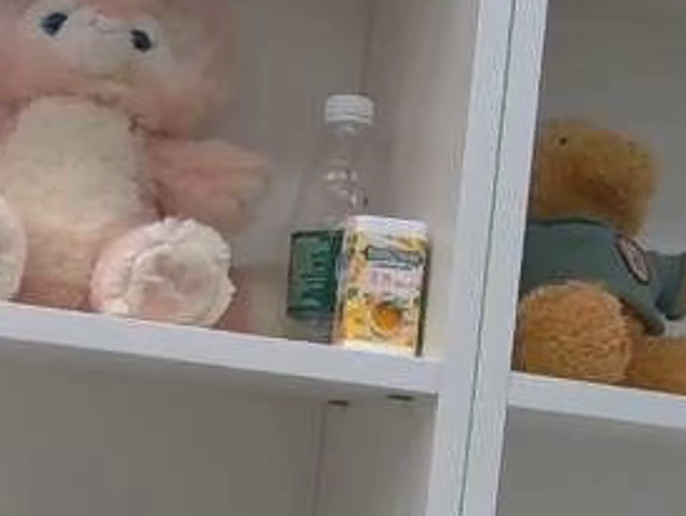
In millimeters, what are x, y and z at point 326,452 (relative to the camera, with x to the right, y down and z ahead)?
(-12, 144, 722)

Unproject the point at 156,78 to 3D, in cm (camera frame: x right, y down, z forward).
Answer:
(-12.2, -11.6, 64.2)

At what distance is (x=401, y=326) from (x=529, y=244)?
0.173 m

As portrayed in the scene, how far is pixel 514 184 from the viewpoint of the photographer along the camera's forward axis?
1.806 feet

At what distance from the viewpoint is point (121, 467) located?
0.700m

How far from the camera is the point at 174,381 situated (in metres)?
0.665

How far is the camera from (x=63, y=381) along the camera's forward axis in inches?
27.50

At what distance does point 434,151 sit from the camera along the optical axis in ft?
1.949

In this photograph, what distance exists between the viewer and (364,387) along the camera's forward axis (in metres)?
0.537

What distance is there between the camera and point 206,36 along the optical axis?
0.691 meters

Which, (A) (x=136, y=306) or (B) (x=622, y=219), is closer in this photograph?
(A) (x=136, y=306)

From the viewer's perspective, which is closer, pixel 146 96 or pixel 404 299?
pixel 404 299

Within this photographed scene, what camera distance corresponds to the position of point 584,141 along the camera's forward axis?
73.1cm

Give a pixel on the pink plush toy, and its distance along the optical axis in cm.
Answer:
(66,144), 59.5 cm

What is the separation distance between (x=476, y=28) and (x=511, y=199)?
9.5 cm

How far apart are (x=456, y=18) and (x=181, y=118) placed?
186 millimetres

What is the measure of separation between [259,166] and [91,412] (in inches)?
8.84

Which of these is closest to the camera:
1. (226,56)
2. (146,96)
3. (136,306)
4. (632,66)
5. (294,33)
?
(136,306)
